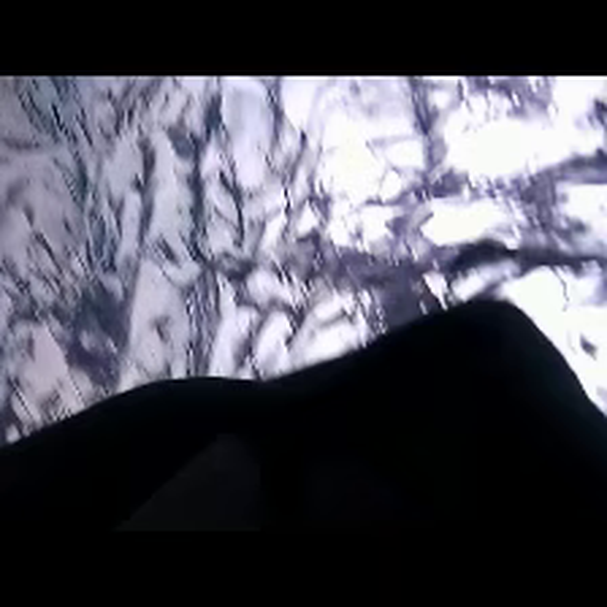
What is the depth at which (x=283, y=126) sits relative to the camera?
0.26 meters

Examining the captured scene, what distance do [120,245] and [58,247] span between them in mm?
43

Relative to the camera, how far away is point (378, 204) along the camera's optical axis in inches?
9.67

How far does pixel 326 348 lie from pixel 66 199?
161 millimetres

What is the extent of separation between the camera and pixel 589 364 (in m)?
0.22

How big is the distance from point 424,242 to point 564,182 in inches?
2.02

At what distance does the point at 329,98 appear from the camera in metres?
0.25

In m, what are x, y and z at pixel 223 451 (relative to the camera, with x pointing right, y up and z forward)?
(-0.009, -0.024, 0.131)

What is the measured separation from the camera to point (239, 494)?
11.3 centimetres

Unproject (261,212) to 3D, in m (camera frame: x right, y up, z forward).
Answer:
(-0.001, 0.054, 0.271)

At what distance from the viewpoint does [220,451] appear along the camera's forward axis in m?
0.13

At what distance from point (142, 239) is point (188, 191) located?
3.6 centimetres

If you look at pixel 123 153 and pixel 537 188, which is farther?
pixel 123 153

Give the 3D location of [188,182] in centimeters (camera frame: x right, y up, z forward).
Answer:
(-3.5, 7.1, 28.6)

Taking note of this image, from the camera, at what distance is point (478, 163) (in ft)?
0.74

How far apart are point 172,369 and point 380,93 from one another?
0.515 feet

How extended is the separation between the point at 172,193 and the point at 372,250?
0.334 feet

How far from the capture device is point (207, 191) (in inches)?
11.11

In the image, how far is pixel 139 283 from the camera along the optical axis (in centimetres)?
30.9

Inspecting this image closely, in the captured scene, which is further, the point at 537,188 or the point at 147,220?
the point at 147,220
